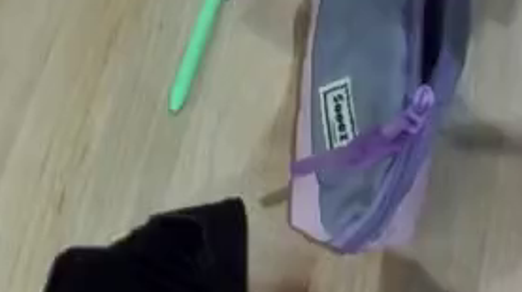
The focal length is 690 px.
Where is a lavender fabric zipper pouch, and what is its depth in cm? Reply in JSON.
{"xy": [377, 48], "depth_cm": 32.4}
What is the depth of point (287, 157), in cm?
39.5
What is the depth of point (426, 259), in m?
0.386
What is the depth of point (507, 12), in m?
0.430
